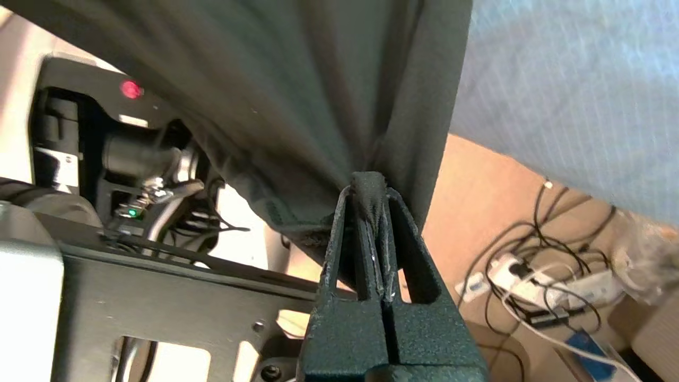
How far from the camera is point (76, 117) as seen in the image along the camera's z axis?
559 mm

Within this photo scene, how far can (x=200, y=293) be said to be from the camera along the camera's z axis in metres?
0.196

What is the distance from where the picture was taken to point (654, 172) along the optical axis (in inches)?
10.33

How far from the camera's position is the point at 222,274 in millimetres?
200

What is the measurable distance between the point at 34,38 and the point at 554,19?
0.640 meters

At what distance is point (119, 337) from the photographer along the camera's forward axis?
20.0cm

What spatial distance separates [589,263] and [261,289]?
3.155 ft

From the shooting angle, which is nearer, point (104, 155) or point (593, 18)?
point (593, 18)

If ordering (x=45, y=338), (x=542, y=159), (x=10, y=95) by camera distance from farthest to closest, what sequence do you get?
1. (x=10, y=95)
2. (x=542, y=159)
3. (x=45, y=338)

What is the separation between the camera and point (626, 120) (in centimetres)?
23.3

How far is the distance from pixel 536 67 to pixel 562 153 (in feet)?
0.286

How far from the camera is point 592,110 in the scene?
0.231 meters

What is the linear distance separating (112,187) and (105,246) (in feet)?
1.560

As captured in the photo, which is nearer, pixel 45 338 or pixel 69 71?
pixel 45 338

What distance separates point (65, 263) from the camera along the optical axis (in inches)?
7.52

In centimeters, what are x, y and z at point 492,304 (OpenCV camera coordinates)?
(41.6, 31.0, 92.8)

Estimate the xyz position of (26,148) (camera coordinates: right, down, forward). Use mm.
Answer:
(-533, -73, 570)

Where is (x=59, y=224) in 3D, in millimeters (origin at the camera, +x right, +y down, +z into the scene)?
(-183, 22, 218)

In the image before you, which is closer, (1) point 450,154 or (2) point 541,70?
(2) point 541,70

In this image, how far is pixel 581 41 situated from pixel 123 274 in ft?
0.995

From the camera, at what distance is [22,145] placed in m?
0.568

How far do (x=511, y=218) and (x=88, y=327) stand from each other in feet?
2.777

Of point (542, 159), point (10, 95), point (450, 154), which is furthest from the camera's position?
point (450, 154)
